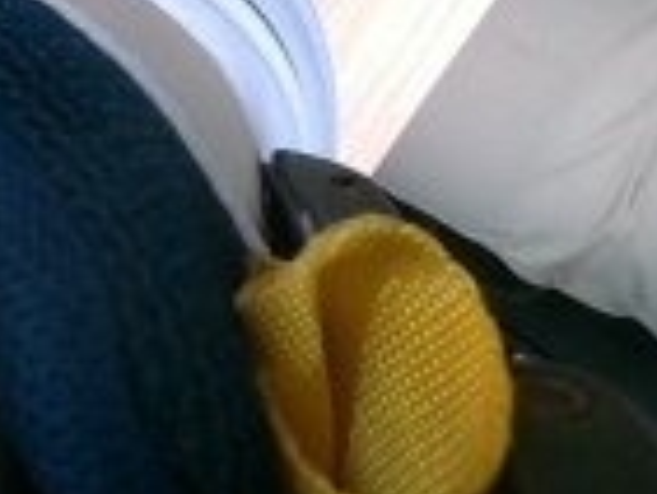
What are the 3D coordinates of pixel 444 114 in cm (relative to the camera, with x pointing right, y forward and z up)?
(5.7, 55.1, 7.0)

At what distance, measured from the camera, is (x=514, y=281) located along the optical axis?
0.67 m

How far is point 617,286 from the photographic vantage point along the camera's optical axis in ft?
2.04

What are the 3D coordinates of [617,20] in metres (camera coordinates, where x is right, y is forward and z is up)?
(0.144, 0.560, 0.118)

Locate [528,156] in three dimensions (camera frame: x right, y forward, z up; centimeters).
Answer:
(10.0, 56.5, 4.9)

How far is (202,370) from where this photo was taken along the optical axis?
0.07 metres

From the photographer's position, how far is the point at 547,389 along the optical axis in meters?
0.08

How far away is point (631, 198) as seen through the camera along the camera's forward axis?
0.58 meters

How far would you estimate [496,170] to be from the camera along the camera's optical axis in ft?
1.88

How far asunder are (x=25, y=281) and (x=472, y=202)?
53.6cm

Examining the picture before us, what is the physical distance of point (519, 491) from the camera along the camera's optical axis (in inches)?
2.81

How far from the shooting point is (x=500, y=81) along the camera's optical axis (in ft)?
1.79

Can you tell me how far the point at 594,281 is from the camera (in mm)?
625
